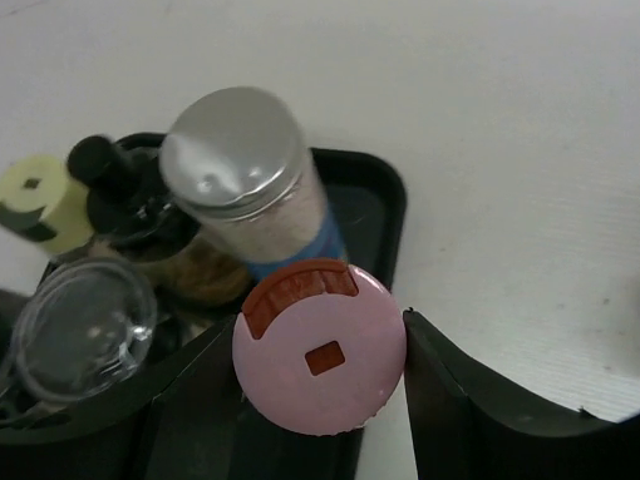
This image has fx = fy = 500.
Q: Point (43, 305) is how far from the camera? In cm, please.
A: I'd say 20.5 cm.
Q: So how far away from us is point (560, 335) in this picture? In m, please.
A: About 0.286 m from the camera.
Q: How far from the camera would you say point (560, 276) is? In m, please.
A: 0.301 m from the camera.
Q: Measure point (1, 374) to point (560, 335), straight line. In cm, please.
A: Approximately 29.4 cm.
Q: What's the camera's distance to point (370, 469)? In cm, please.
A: 27.7 cm or so.
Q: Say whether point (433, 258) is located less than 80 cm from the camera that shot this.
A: yep
